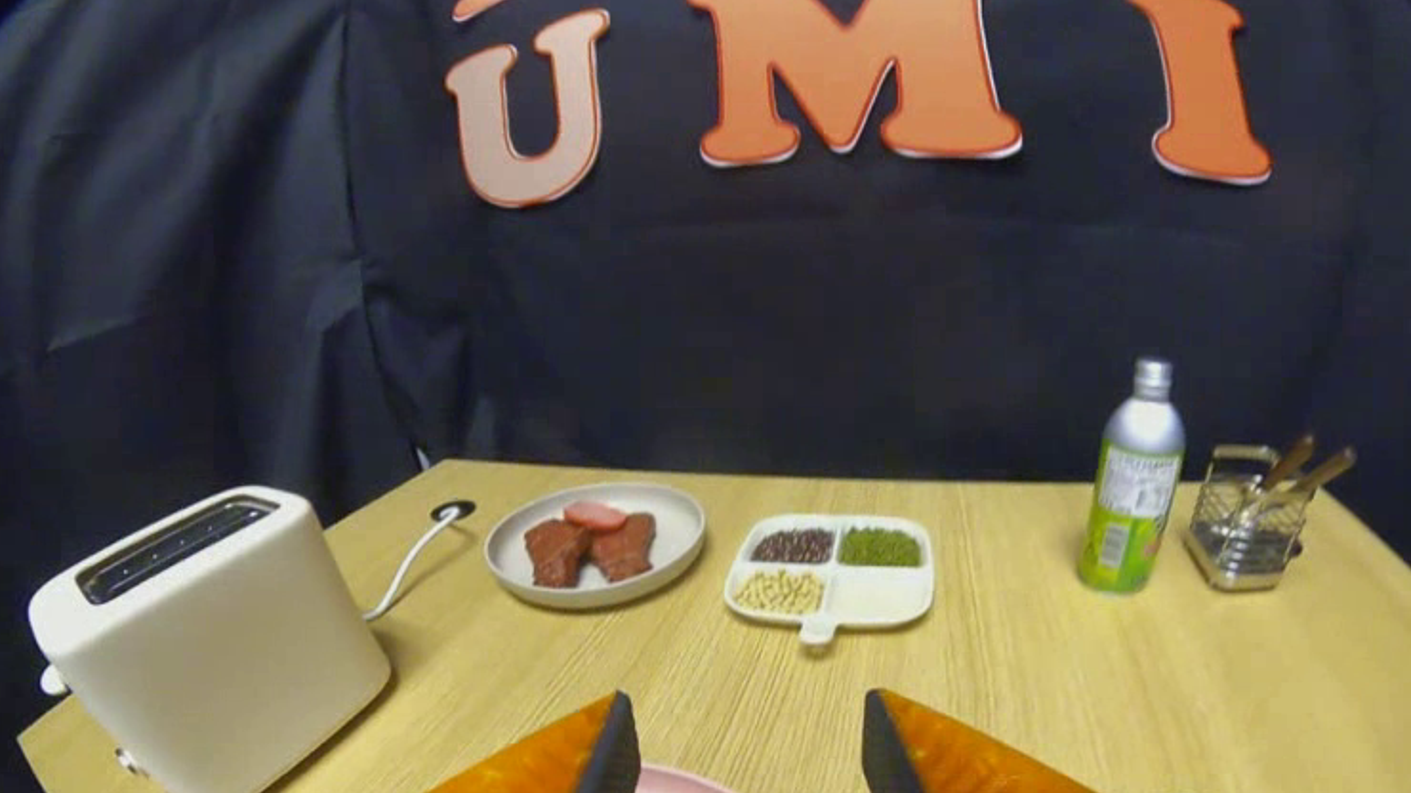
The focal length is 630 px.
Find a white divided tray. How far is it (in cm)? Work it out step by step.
Pixel: (832, 572)
Edges: (725, 580), (935, 580)
Span in the image = 935 - 725 = 210 px
Real span ~ 16.8 cm
Distance = focal length * real span / span in the image = 630 * 16.8 / 210 = 50.4 cm
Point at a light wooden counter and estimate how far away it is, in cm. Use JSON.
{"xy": [1228, 691], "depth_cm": 29.5}
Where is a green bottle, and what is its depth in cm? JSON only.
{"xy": [1133, 485], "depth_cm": 38.5}
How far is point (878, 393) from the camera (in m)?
0.745
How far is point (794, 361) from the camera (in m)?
0.770
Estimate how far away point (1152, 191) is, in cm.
53.1
